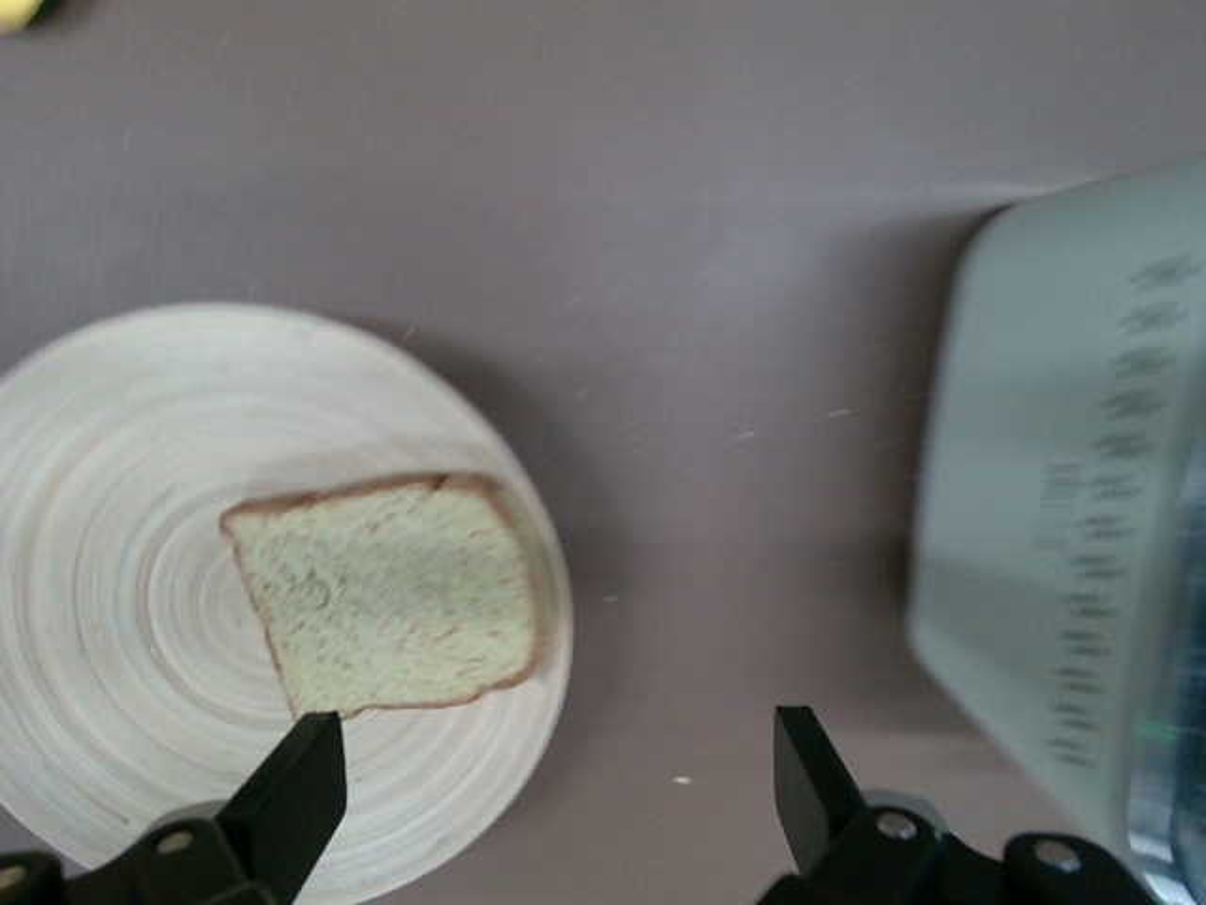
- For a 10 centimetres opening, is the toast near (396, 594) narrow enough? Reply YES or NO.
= NO
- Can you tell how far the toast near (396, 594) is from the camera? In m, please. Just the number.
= 0.330
